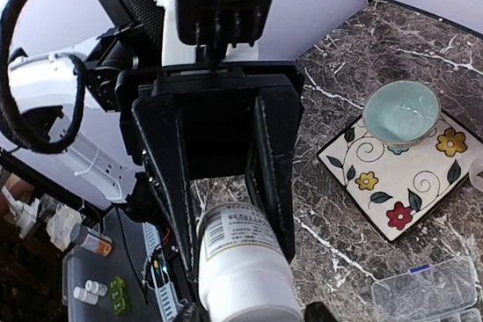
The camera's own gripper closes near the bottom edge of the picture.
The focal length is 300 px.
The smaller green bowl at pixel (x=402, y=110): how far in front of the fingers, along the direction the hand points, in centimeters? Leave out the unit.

35.9

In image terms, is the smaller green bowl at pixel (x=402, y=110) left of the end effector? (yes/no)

No.

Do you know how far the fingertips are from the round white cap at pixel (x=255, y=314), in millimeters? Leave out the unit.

20

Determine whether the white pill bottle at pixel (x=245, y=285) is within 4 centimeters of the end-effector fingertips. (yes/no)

Yes.

